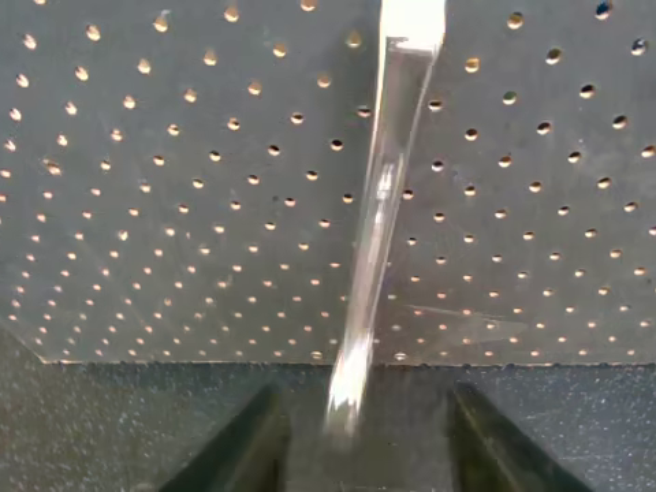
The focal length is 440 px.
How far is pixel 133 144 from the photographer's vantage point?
19.2 centimetres

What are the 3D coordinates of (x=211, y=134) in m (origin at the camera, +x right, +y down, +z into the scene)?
(-0.047, -0.045, 0.182)

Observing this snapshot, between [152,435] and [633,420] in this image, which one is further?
[152,435]

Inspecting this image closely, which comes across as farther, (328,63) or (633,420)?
(633,420)

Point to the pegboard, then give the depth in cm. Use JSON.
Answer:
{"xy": [612, 205], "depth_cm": 17.5}

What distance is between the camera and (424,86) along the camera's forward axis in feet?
0.506

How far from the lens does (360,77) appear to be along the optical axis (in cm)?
15.7

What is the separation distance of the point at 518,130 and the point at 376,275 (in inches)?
3.82

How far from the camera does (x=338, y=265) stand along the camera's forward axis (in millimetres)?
223

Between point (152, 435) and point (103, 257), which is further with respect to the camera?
point (152, 435)

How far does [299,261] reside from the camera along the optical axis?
22.5 centimetres

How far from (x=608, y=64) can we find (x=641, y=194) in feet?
0.195

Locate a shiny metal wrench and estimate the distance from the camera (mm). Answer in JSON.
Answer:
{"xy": [373, 233], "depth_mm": 204}

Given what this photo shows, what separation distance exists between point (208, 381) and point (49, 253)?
12.2 cm

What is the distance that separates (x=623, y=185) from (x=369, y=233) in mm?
106

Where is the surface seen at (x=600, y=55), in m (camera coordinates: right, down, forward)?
(0.089, -0.062, 0.138)

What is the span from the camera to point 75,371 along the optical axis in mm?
327

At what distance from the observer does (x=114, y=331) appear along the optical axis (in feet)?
0.965

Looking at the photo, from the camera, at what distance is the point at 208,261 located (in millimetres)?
235
